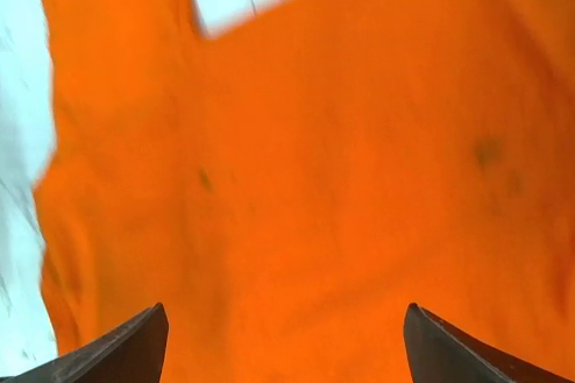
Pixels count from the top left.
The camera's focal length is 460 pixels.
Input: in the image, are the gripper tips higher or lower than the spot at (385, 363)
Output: In the image, the gripper tips appear higher than the spot at (385, 363).
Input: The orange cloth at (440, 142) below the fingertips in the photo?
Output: No.
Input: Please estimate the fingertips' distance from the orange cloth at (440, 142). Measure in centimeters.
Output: Estimated at 14.6 centimeters.
